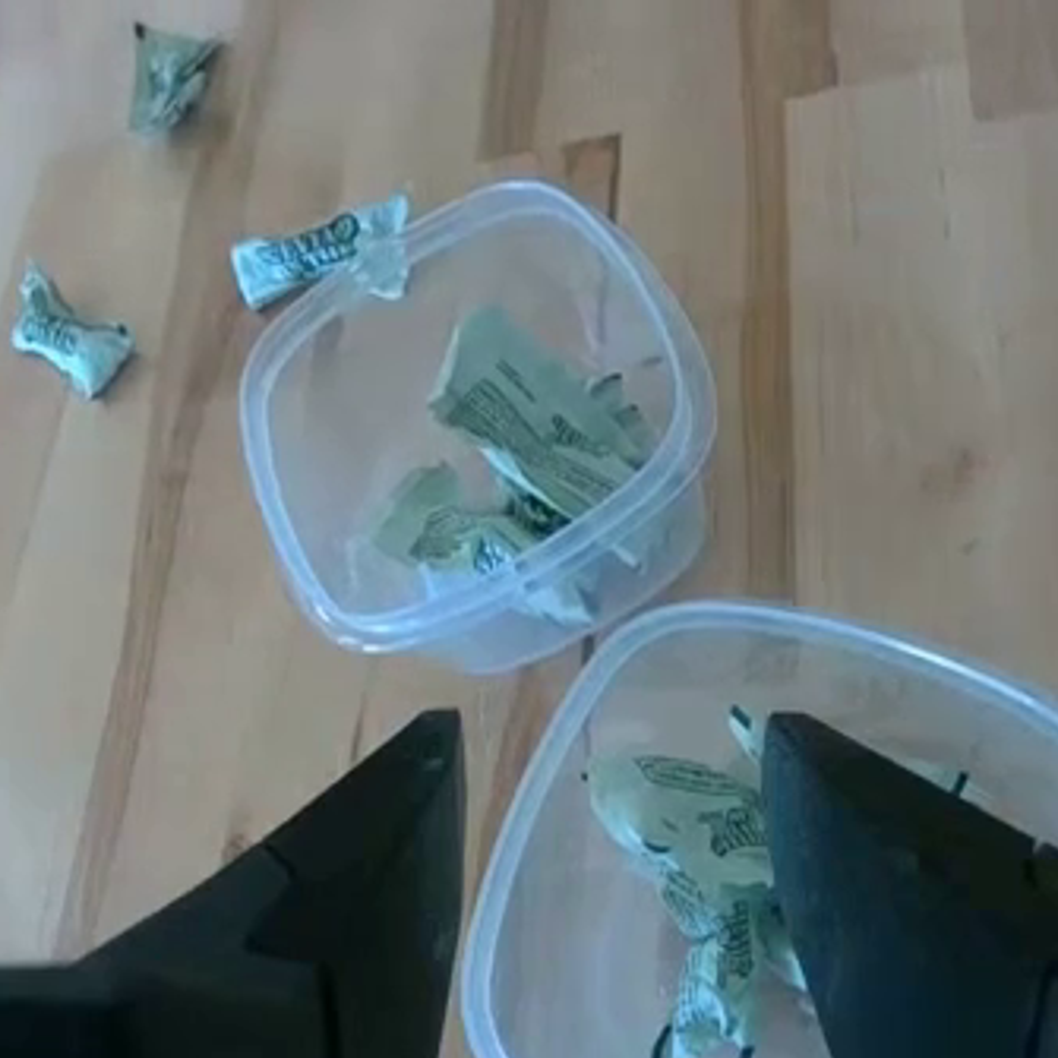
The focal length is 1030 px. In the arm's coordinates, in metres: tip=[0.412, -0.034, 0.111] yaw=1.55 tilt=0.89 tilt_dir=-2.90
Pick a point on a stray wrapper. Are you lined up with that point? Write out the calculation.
Stray wrapper: at (77, 345)
Where the gripper would land if lowered vertically: (707, 873)
Gap right in the picture ≈ -0.179 m
Gap up in the picture ≈ 0.173 m
Picture right, in the arm's axes = (cos(yaw), sin(yaw)) = (cos(1.55), sin(1.55)) = (0.021, 1.000)
Picture up, in the arm's axes = (-sin(yaw), cos(yaw)) = (-1.000, 0.021)
Move = gap right · picture right + gap up · picture up = -0.179 · (0.021, 1.000) + 0.173 · (-1.000, 0.021) = (-0.177, -0.175) m
Goal = tip + move = (0.412, -0.034) + (-0.177, -0.175) = (0.235, -0.209) m
Length of the move = √((-0.177)² + (-0.175)²) = 0.249 m
Lined up (within 0.02 m)? 0.249 ≥ 0.02, so no
